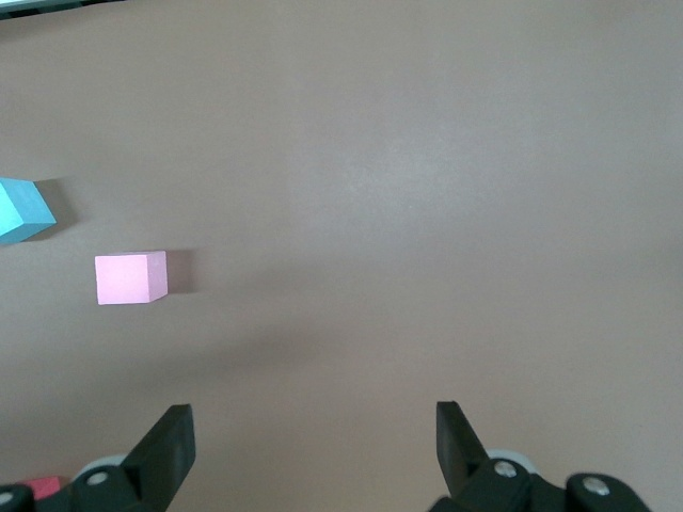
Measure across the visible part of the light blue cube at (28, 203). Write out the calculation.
Real size ≈ 7.3 cm
Opposite edges: (28, 180), (28, 238)
Size in pixels = 238 - 180 = 58 px
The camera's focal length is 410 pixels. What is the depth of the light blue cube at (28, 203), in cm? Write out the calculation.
Distance from the camera = focal length × real size / size in pixels = 410 × 7.3 / 58 = 51.6 cm
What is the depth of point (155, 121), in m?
0.536
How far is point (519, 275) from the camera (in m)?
0.562
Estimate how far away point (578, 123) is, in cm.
54.8
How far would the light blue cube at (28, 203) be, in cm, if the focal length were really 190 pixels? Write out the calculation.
Distance from the camera = focal length × real size / size in pixels = 190 × 7.3 / 58 = 23.9 cm
